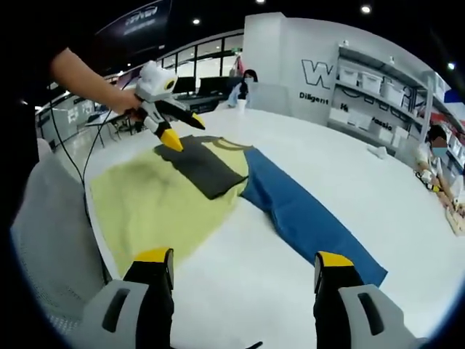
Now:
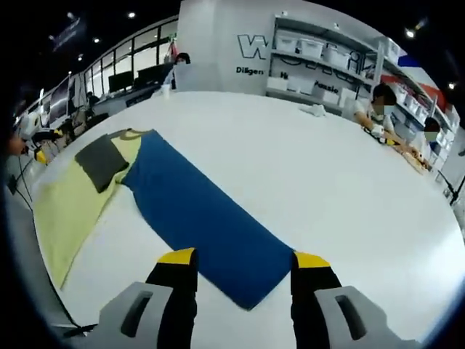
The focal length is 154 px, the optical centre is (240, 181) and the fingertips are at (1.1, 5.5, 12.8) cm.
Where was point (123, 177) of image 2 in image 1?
[242, 190]
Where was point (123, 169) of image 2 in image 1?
[240, 182]
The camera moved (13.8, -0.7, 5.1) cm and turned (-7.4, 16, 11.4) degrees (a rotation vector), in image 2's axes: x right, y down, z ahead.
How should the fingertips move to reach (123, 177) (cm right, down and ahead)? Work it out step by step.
In image 1: (242, 190)
Lens distortion: too large to triangulate
Depth by eye ≈ 21.9 cm
Right of the camera ≈ -21.3 cm
Down from the camera ≈ -0.8 cm
From the fingertips = (right, down, depth) − fingertips = (-21.3, -0.8, 21.9) − (1.1, 5.5, 12.8) = (-22.4, -6.3, 9.1) cm
Between the fingers? no
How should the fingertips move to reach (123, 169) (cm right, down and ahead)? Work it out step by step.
In image 1: (240, 182)
Lens distortion: too large to triangulate
Depth by eye ≈ 22.7 cm
Right of the camera ≈ -22.1 cm
Down from the camera ≈ -2.2 cm
From the fingertips = (right, down, depth) − fingertips = (-22.1, -2.2, 22.7) − (1.1, 5.5, 12.8) = (-23.2, -7.7, 9.9) cm
Between the fingers? no
